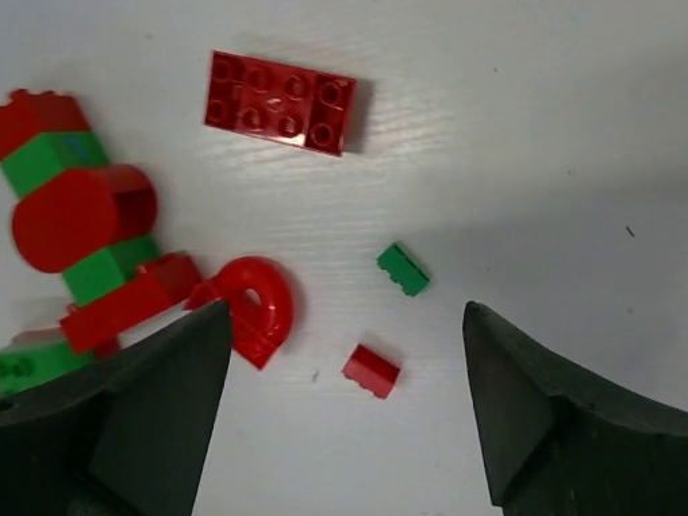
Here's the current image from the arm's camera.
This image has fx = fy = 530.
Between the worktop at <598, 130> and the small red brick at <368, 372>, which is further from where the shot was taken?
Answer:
The small red brick.
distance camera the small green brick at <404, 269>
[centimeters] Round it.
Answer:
About 23 cm.
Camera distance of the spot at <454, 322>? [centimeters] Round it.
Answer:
About 24 cm.
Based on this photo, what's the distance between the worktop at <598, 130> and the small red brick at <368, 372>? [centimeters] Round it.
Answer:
About 14 cm.
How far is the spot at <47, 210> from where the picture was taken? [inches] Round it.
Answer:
About 10 in.
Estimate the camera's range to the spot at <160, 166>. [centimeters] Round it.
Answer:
About 26 cm.
